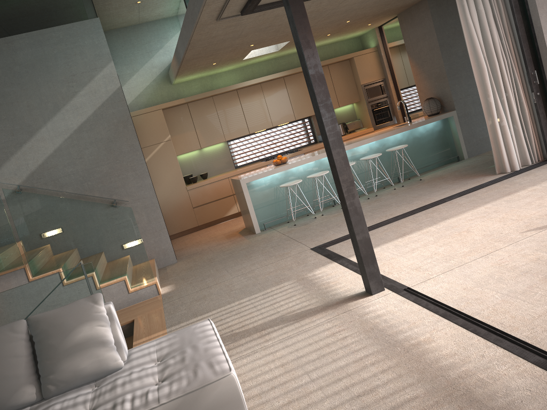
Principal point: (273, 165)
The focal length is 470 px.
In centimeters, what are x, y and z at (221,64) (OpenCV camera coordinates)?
(-99, -192, 899)

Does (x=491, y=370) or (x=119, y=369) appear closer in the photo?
(x=491, y=370)

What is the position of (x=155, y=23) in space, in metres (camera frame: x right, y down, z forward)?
(-2.40, -2.89, 9.64)

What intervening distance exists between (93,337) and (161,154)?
6382 millimetres

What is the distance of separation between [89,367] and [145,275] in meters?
2.92

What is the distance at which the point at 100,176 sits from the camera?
22.5 feet

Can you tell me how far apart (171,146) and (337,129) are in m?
5.87

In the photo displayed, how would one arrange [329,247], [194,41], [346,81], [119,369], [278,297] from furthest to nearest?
[346,81] > [194,41] > [329,247] > [278,297] > [119,369]

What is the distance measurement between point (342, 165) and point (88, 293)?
220 cm

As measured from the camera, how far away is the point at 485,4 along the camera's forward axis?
6496 millimetres

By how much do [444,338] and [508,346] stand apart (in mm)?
389

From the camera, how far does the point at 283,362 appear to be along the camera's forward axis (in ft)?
10.6

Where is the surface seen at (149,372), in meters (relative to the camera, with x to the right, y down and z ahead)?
(-0.73, 1.22, 2.77)

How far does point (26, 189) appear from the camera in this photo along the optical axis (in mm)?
6600

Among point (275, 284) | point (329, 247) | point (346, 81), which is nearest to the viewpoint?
point (275, 284)

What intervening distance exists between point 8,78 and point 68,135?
3.57ft

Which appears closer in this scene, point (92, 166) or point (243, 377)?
point (243, 377)

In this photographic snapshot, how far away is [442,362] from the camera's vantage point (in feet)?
8.93

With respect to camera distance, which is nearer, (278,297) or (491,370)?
(491,370)

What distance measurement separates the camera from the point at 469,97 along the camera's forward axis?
853 centimetres

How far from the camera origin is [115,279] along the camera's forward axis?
5.66 meters

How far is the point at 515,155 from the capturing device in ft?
21.6

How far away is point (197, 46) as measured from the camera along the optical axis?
6.69 meters
